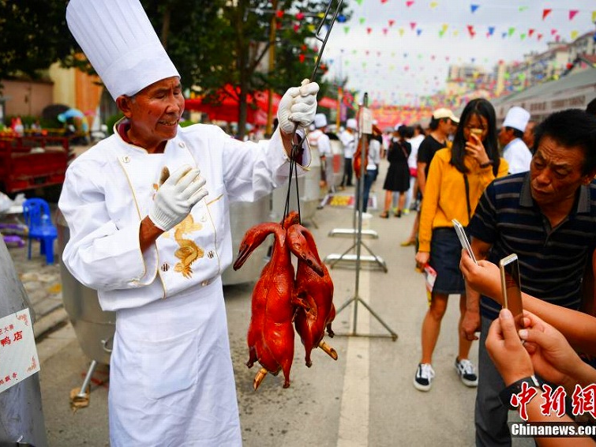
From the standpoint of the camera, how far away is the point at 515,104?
37.1 feet

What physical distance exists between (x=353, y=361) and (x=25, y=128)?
23.7 meters

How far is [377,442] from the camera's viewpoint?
10.2 feet

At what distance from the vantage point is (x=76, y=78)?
33683mm

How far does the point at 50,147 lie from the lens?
11882 millimetres

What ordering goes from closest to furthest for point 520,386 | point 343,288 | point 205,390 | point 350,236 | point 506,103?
point 520,386
point 205,390
point 343,288
point 350,236
point 506,103

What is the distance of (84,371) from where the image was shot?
393 cm

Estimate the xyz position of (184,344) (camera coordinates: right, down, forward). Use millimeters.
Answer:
(-464, 495, 2064)

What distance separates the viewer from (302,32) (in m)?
12.1

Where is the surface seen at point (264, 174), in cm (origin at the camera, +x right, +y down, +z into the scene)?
(-15, -21, 222)

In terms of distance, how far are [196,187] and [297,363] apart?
2.73 m

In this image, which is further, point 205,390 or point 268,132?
point 268,132

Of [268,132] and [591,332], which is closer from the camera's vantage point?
[591,332]

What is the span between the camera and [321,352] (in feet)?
14.4

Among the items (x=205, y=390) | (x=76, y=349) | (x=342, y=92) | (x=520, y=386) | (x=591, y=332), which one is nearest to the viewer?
(x=520, y=386)

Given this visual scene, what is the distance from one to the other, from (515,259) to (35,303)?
495 cm

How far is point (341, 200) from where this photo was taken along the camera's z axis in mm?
12910

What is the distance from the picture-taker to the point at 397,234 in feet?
30.0

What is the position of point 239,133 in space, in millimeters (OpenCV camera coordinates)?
(-1536, -2378, 13295)

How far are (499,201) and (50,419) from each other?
3041mm

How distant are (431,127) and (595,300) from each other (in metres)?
5.14

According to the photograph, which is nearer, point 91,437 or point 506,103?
point 91,437

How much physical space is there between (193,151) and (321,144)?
938 centimetres
